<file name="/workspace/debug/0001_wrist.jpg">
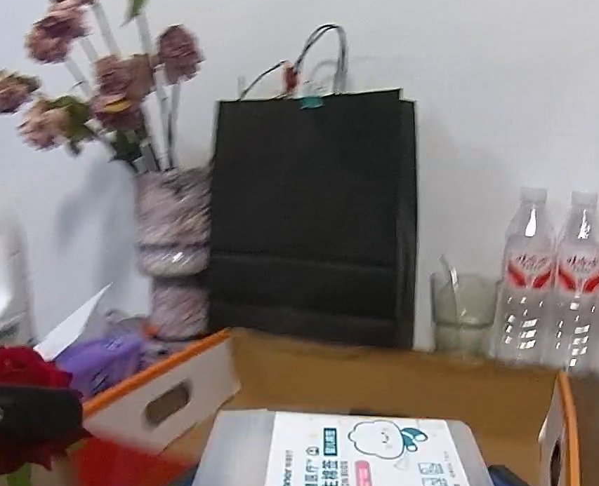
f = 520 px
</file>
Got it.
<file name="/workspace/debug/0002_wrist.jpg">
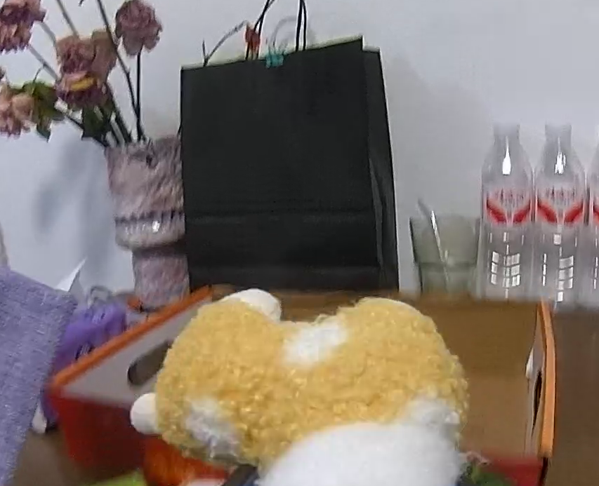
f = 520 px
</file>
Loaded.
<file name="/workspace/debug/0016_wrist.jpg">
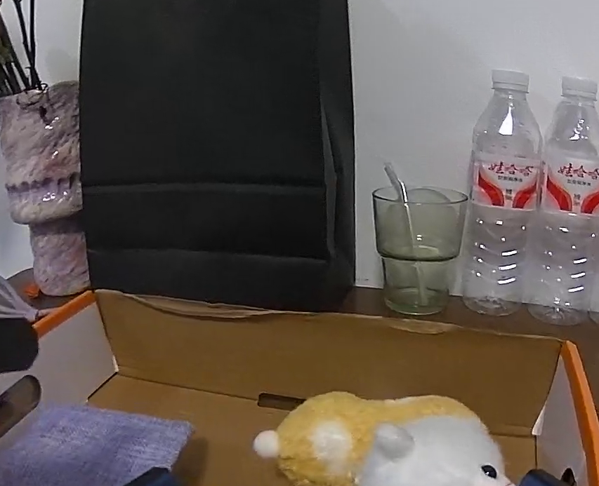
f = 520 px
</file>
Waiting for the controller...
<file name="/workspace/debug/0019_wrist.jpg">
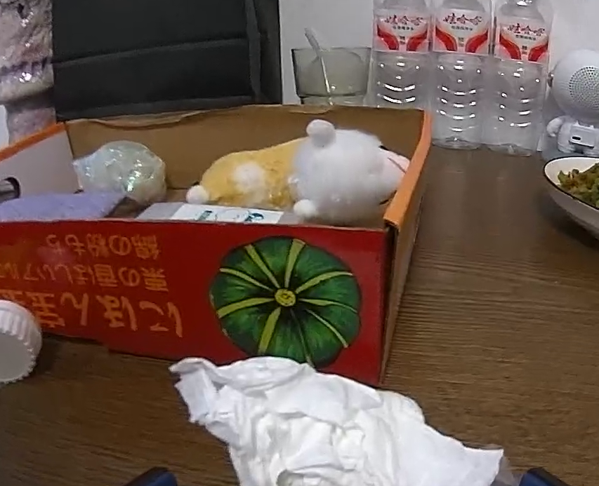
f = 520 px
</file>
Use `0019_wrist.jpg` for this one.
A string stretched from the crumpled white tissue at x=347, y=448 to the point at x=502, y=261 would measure 20.3 centimetres.
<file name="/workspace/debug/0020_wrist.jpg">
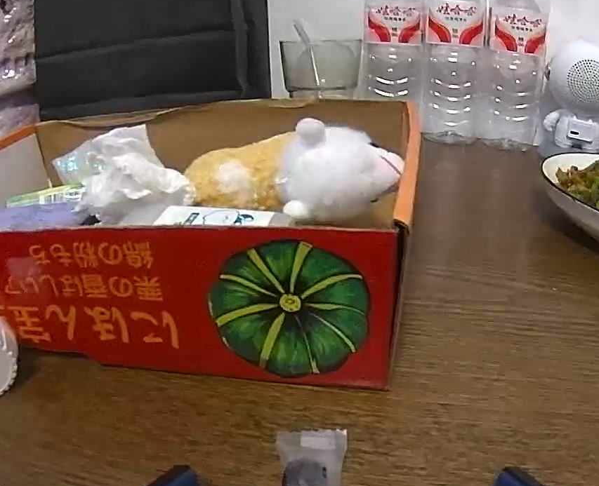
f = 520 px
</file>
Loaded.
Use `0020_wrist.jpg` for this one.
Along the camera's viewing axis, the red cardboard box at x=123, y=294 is 19.9 centimetres out.
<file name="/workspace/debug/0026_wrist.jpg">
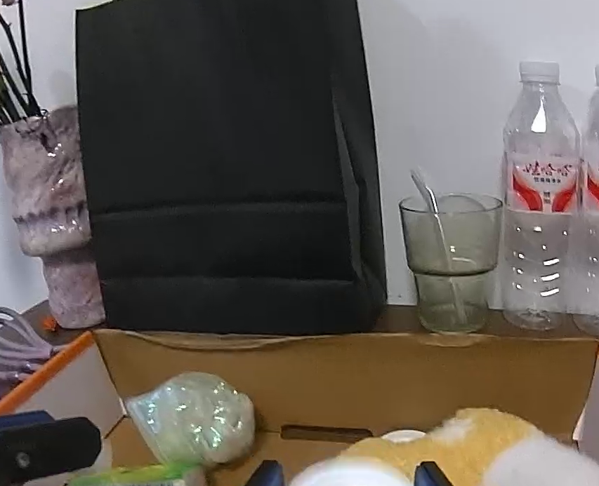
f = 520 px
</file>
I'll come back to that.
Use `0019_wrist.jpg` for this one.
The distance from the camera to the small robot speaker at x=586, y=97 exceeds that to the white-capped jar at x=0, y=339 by 26.5 centimetres.
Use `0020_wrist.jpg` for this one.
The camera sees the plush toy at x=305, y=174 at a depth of 26.2 centimetres.
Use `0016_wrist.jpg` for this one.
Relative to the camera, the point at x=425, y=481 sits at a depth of 15.6 centimetres.
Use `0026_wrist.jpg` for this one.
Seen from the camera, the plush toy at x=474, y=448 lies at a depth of 19.4 centimetres.
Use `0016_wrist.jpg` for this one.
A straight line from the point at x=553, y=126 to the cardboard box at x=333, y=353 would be 29.1 centimetres long.
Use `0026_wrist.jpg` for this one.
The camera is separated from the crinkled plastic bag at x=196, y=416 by 27.4 centimetres.
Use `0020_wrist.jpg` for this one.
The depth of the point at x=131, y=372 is 22.1 centimetres.
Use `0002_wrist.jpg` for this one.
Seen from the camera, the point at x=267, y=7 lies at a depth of 69.8 centimetres.
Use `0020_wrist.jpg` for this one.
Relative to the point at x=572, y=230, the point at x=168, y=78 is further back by 18.2 centimetres.
